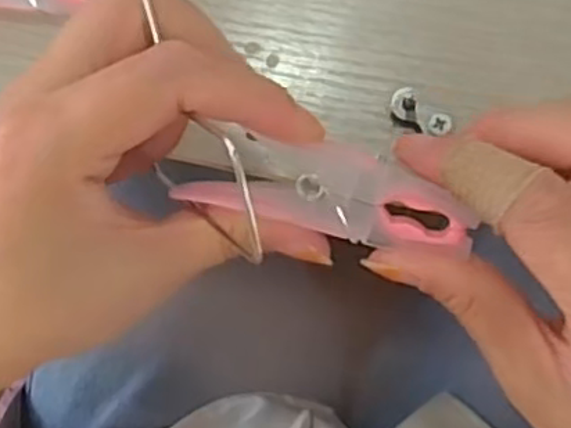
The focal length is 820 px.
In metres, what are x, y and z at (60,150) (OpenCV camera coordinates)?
(-0.055, -0.016, 0.196)

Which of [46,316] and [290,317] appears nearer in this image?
[46,316]

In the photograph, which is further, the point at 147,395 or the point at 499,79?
the point at 147,395

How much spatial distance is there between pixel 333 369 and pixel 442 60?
0.27 metres

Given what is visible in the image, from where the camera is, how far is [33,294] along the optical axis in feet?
0.72

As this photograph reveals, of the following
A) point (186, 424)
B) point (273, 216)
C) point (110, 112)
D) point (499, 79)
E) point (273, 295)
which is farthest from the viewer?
point (273, 295)

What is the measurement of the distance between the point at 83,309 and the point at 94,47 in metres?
0.07

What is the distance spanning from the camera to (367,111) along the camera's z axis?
0.988ft

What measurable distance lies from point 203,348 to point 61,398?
0.09 metres

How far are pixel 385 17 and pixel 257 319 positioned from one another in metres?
0.25

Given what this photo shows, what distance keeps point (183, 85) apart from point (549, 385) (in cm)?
12.2

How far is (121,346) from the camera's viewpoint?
1.583 feet

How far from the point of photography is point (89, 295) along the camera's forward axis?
0.729 feet

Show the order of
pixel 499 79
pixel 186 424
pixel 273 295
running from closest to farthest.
1. pixel 499 79
2. pixel 186 424
3. pixel 273 295

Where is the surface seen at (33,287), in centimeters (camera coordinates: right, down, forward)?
(-6.8, 2.0, 21.7)

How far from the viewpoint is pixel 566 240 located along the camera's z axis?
0.20m

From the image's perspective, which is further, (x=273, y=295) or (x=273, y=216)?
(x=273, y=295)

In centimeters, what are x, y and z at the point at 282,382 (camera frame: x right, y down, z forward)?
(-0.2, 10.4, 51.1)

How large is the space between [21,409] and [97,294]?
324 mm

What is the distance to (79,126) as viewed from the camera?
196 mm

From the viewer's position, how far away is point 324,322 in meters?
0.53

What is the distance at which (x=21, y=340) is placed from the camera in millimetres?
230

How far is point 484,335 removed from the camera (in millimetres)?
224
